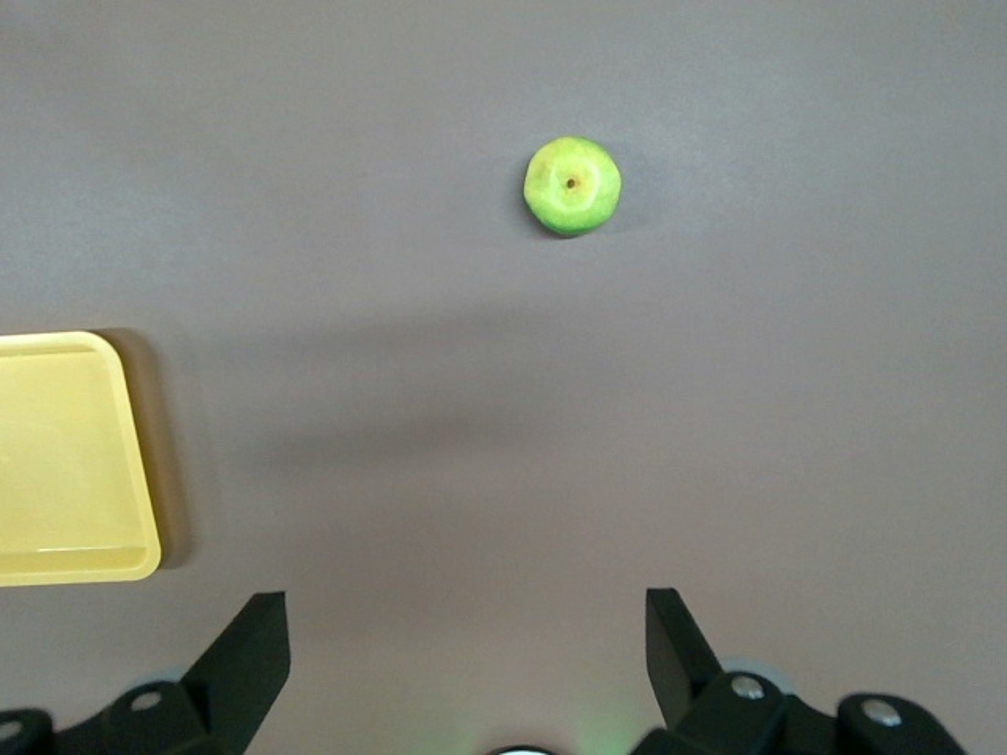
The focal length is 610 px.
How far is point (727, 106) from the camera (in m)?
0.53
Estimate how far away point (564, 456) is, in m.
0.61
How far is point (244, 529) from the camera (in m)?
0.64
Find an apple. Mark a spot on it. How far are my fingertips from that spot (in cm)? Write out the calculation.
Where the fingertips would meet: at (467, 601), depth ≈ 16.4 cm
Apple: at (571, 180), depth ≈ 48.8 cm
Forward = object depth − fingertip depth = 48.8 − 16.4 = 32.4 cm
Right of the fingertips ≈ 6.3 cm
Down from the fingertips ≈ -22.0 cm
Distance = √(forward² + right² + down²) = √(32.4² + 6.3² + (-22.0)²) = 39.7 cm
